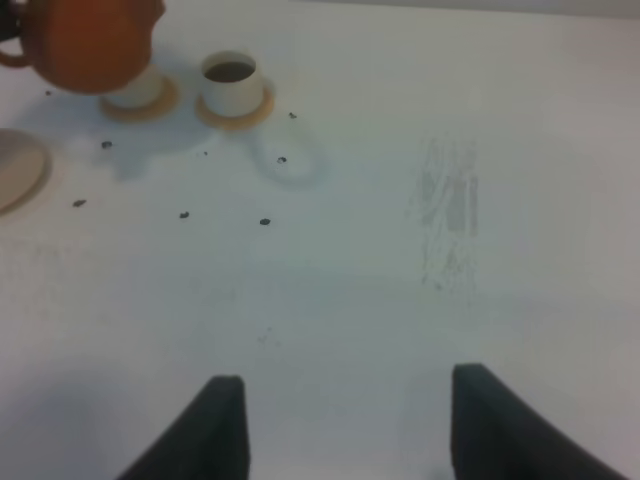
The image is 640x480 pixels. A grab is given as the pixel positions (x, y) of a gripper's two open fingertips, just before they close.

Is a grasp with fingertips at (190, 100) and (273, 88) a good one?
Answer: Yes

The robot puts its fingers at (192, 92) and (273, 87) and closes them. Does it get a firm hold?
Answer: Yes

